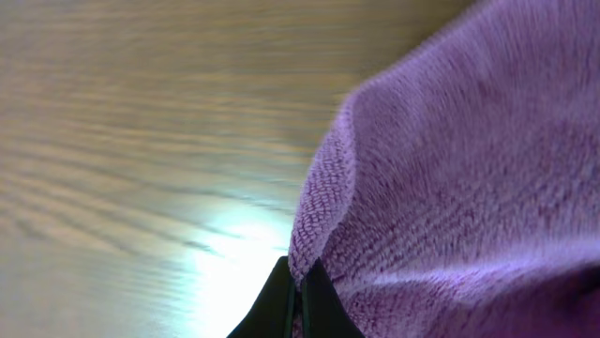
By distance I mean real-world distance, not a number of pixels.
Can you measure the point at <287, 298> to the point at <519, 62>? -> 6.0 inches
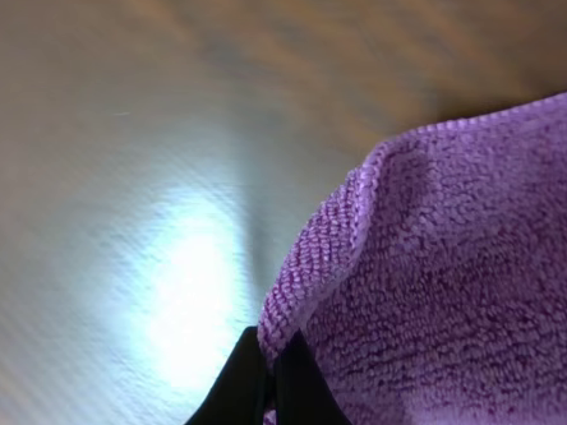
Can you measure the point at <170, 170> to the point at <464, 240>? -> 3.9 inches
